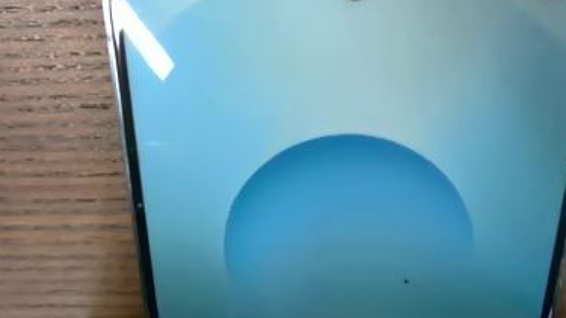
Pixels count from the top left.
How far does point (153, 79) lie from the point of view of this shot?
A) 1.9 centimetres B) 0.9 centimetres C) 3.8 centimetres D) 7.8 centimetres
D
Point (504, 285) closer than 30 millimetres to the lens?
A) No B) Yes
A
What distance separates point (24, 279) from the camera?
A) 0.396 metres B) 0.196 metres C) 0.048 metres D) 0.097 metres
D
